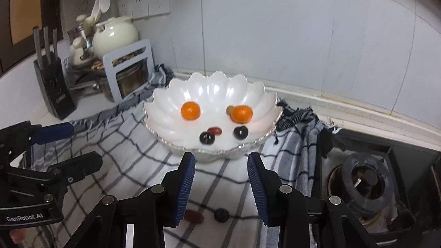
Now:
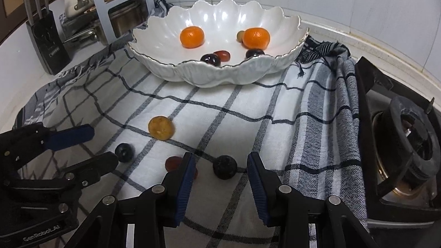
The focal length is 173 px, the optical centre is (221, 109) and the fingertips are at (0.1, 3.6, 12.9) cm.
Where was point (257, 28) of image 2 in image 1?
[242, 105]
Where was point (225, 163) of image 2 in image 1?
[221, 212]
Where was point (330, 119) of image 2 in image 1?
[294, 179]
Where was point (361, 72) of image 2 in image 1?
[320, 142]
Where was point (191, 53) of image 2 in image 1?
[190, 125]
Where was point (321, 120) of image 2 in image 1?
[288, 180]
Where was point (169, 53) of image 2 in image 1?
[173, 125]
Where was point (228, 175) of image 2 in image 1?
[223, 219]
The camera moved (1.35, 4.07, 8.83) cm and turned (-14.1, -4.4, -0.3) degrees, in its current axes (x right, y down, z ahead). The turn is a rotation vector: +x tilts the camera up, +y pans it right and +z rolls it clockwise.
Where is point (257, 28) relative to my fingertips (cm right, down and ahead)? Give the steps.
In image 1: (242, 105)
Lens distortion: too large to triangulate
Depth by eye ≈ 26.1 cm
Right of the camera ≈ 6.0 cm
Down from the camera ≈ -13.7 cm
From the fingertips = (right, down, depth) - fingertips = (6.0, -13.7, 26.1) - (0.1, 3.6, 12.9) = (5.9, -17.3, 13.2) cm
Would the fingertips close on that exact spot? no
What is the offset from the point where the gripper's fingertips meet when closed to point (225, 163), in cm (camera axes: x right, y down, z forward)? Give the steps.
In image 1: (221, 212)
Lens distortion: too large to triangulate
Depth by eye ≈ 14.7 cm
Right of the camera = (x - centre x) · depth / focal length = (225 - 221) · 14.7 / 173 = 0.3 cm
Down from the camera = (y - centre y) · depth / focal length = (163 - 109) · 14.7 / 173 = 4.6 cm
From the fingertips = (right, down, depth) - fingertips = (0.3, 4.6, 14.7) - (0.1, 3.6, 12.9) = (0.2, 1.0, 1.8) cm
Would the fingertips close on that exact spot? maybe
